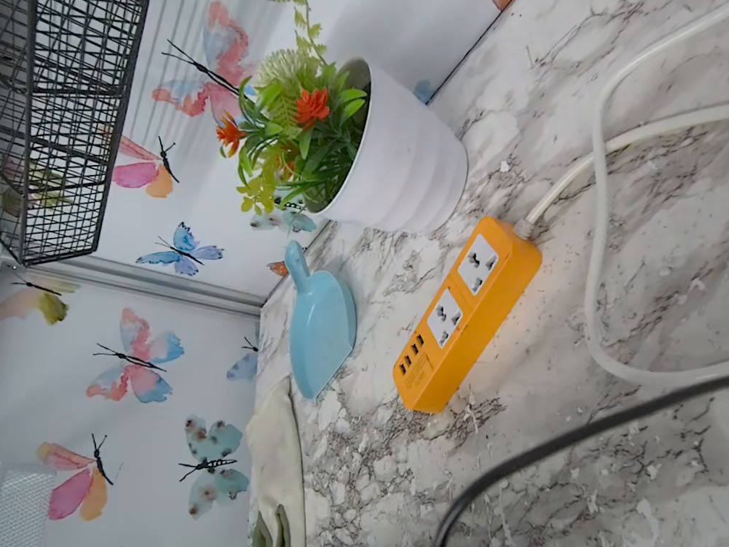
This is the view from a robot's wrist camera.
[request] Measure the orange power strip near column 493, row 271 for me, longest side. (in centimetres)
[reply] 15.5
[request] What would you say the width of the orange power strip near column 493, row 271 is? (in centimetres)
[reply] 5.5
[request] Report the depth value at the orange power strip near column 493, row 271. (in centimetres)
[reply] 34.7
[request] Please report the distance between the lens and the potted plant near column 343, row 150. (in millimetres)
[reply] 398
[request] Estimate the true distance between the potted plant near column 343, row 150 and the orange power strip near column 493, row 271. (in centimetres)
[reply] 15.9
